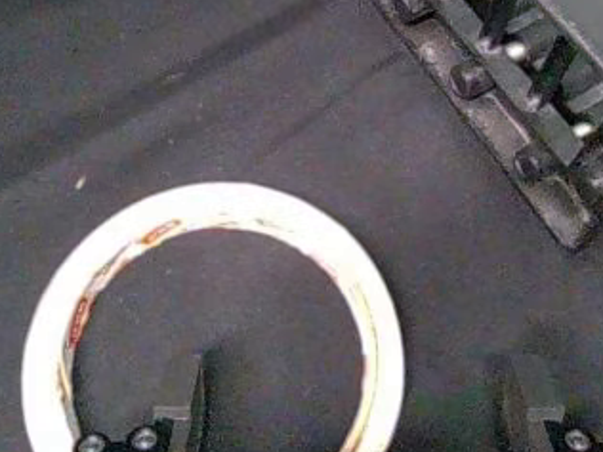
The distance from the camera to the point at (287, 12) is 24.2 cm.
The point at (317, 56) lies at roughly 23.5 cm from the camera.
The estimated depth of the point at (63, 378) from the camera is 19.2 cm.
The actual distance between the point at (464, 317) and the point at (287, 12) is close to 11.4 cm.
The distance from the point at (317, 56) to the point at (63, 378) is 12.0 cm.
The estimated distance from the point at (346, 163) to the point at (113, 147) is 6.9 cm.
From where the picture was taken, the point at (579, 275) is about 20.7 cm away.
